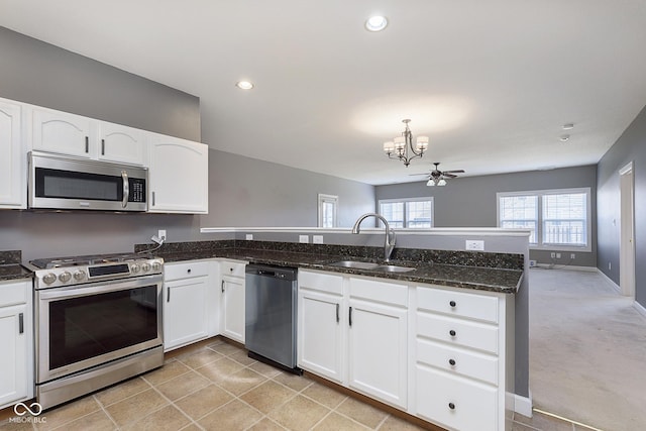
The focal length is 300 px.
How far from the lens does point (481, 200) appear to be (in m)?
8.70

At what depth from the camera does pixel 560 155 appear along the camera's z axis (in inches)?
245

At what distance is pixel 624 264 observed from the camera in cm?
498

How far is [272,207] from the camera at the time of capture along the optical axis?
22.0 ft

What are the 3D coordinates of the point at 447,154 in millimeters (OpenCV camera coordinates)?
(2511, -1220, 6094)

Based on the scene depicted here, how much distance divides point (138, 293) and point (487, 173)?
8581 millimetres

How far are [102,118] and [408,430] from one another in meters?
3.31

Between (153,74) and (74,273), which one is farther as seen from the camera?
(153,74)

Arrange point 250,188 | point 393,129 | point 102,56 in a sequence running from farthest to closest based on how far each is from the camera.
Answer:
point 250,188, point 393,129, point 102,56

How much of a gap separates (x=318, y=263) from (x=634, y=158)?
486cm

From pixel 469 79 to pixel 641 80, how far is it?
1.70 meters

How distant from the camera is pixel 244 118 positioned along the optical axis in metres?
3.99

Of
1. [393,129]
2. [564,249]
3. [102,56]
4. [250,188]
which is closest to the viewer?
[102,56]

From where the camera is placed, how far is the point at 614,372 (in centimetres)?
245

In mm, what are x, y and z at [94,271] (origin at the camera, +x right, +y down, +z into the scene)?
(-1579, 383, 2090)

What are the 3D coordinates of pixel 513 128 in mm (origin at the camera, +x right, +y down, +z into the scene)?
(2778, -1268, 4418)

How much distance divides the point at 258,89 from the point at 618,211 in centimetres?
623

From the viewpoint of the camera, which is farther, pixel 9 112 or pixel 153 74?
pixel 153 74

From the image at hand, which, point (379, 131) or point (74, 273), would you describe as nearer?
point (74, 273)

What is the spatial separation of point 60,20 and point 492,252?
11.1 feet

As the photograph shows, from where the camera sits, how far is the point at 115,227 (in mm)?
2732

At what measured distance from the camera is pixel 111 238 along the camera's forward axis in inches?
106

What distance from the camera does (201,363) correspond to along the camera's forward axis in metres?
2.59
